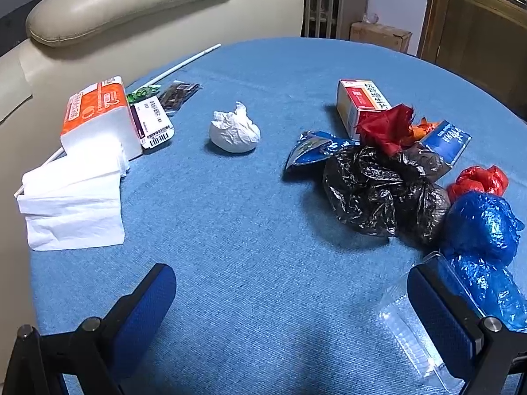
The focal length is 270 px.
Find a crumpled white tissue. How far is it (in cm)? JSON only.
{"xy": [234, 130], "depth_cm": 27.5}
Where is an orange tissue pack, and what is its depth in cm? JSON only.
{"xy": [98, 117], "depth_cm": 23.5}
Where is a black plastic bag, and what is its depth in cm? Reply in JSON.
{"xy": [379, 190], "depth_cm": 21.0}
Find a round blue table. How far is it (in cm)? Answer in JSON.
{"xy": [273, 248], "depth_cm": 21.7}
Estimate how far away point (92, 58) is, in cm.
37.9
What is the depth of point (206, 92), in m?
0.415
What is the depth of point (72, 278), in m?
0.178
